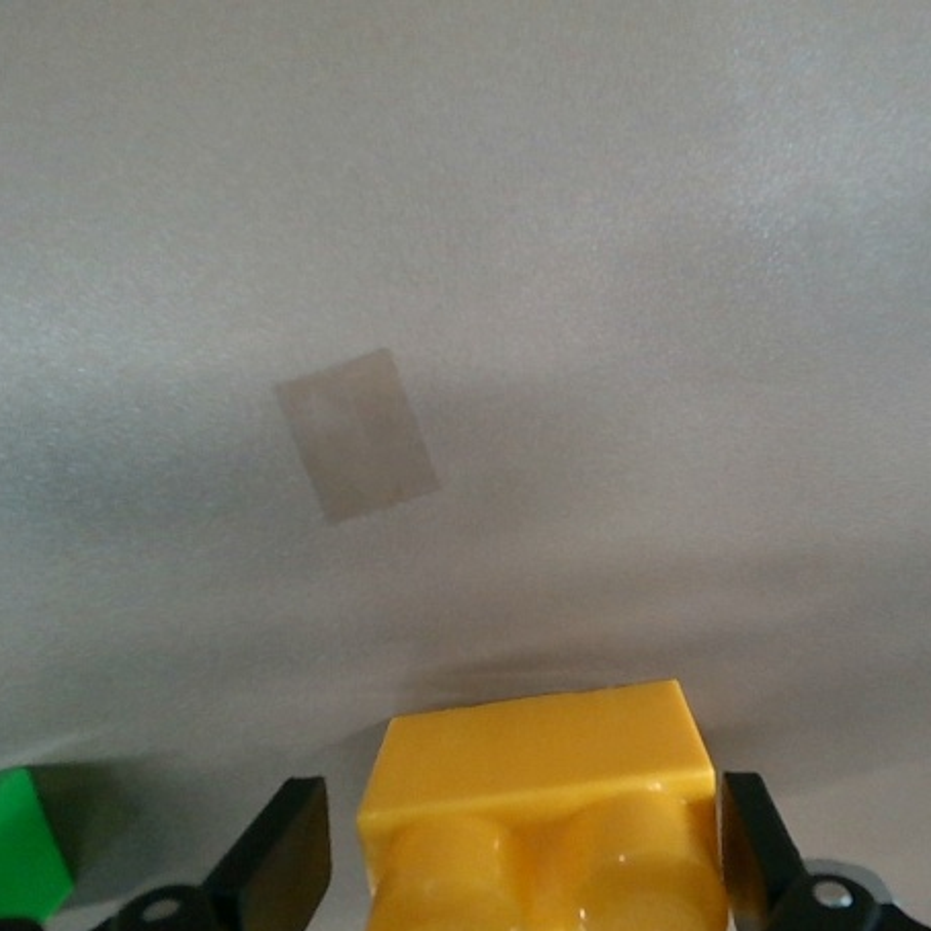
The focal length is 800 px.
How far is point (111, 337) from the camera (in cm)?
15.3
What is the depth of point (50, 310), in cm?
15.2
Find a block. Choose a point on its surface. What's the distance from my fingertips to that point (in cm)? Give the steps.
Where the fingertips would meet: pixel (526, 801), depth: about 16.4 cm
Block: pixel (521, 821), depth: about 14.0 cm
Ahead = object depth - fingertip depth = 14.0 - 16.4 = -2.4 cm
Right of the fingertips: about 0.1 cm
Down from the fingertips: about -0.6 cm
Total distance = sqrt(ahead^2 + right^2 + down^2) = sqrt((-2.4)^2 + 0.1^2 + (-0.6)^2) = 2.5 cm
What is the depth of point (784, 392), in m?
0.164
